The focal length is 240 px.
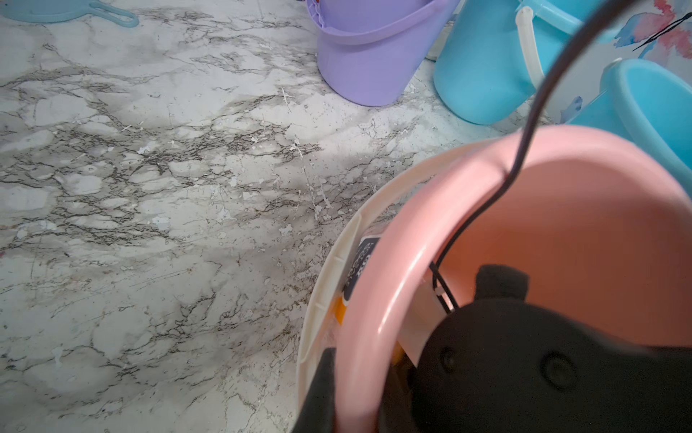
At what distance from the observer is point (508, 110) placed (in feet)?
1.429

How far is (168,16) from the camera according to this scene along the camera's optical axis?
1.180 ft

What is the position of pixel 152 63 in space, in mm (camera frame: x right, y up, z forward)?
(-262, 196, 322)

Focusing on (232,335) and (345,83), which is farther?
(345,83)

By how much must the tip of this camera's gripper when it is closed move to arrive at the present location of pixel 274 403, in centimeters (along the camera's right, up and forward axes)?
(-6.9, -10.6, 12.6)

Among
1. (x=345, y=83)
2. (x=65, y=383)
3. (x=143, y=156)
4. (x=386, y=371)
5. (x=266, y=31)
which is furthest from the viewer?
(x=266, y=31)

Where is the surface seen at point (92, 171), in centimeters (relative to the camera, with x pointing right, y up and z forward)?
(-26.8, 4.8, 25.3)

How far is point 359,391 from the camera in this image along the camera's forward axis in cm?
6.5

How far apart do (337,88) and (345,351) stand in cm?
38.7

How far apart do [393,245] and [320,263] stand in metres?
0.219

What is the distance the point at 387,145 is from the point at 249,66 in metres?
0.238

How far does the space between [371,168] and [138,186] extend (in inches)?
10.92

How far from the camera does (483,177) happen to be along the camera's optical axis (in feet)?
0.252

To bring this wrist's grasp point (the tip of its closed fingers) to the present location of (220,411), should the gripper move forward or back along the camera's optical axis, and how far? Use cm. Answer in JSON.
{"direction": "forward", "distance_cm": 11.4}

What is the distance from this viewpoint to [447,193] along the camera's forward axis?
0.245 feet

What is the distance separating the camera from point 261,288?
0.835 ft

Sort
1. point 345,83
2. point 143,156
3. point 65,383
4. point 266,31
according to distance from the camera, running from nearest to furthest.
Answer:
1. point 65,383
2. point 143,156
3. point 345,83
4. point 266,31

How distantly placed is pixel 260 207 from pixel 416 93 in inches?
13.82

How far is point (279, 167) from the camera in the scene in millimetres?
314

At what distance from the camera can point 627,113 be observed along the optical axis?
0.776ft

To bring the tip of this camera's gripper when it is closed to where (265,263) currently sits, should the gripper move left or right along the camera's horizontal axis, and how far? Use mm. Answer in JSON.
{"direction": "left", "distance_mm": 92}

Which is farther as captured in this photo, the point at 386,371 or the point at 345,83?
the point at 345,83

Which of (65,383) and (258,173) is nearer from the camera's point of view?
(65,383)

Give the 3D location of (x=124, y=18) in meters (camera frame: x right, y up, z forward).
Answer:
(-0.312, 0.263, 0.336)

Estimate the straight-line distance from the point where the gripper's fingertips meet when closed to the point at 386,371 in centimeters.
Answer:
2.8

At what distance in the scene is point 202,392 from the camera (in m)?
0.211

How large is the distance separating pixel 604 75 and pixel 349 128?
308mm
